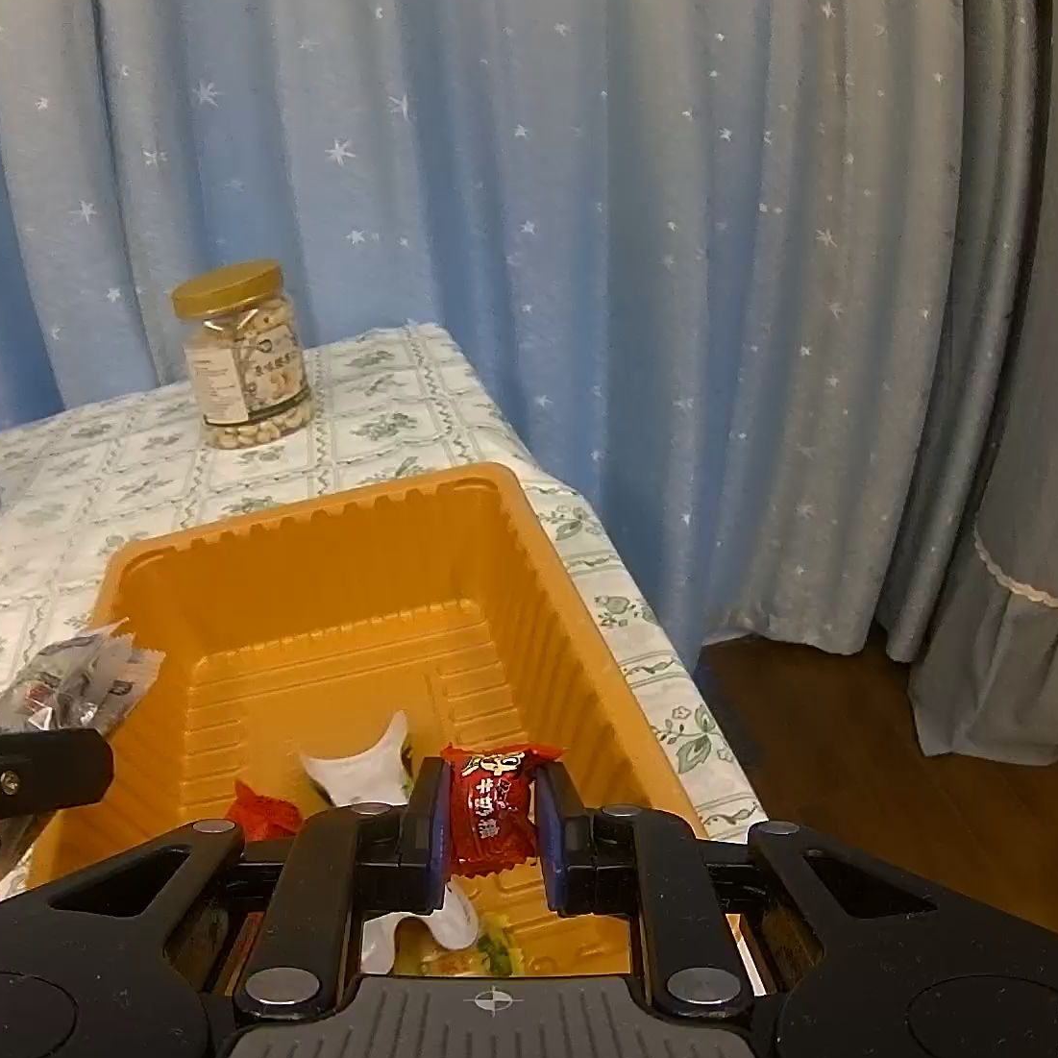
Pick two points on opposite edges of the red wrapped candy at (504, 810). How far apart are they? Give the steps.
Real size: about 2.3 cm
Endpoints: (502, 749), (507, 870)
Apparent size = sqrt((507 - 502)^2 + (870 - 749)^2) = 121 px
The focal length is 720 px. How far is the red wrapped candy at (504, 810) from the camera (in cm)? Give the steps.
Depth = focal length * real size / apparent size = 720 * 2.3 / 121 = 13.7 cm
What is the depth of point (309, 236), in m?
0.71
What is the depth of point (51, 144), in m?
0.53
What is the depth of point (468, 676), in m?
0.34
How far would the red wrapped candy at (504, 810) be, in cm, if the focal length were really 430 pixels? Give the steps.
Depth = focal length * real size / apparent size = 430 * 2.3 / 121 = 8.2 cm
